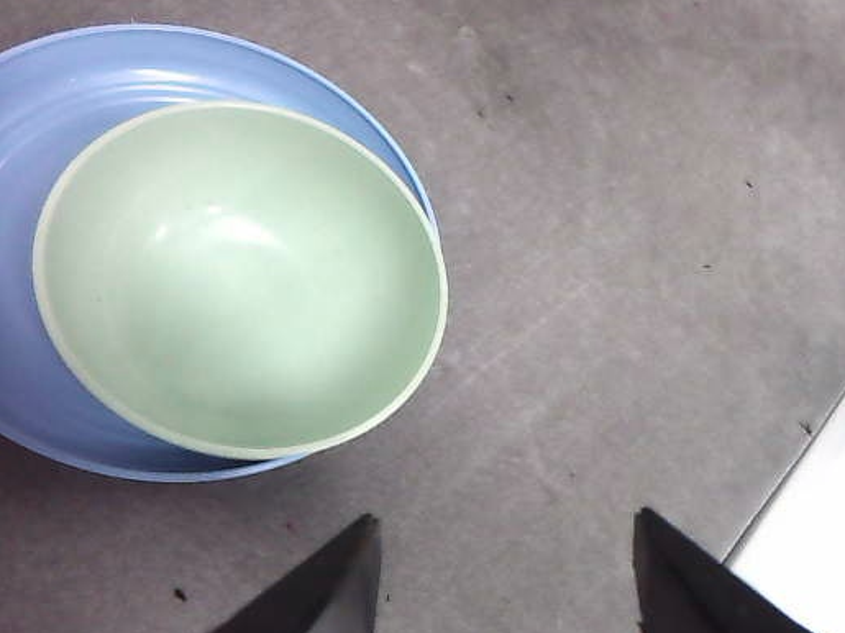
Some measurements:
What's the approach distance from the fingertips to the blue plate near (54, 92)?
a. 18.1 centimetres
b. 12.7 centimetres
a
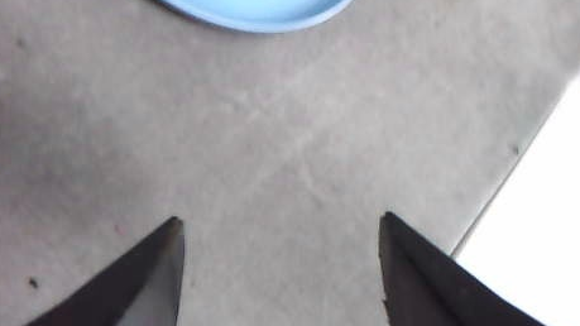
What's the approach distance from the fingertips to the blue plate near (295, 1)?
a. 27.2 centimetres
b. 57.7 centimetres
a
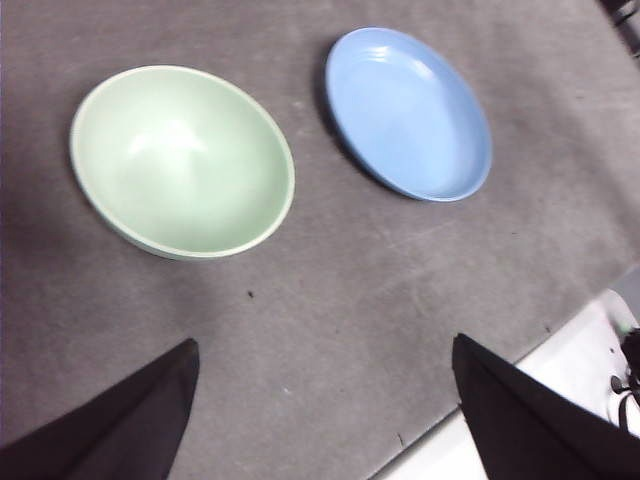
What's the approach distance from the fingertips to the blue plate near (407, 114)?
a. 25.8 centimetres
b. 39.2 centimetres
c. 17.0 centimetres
b
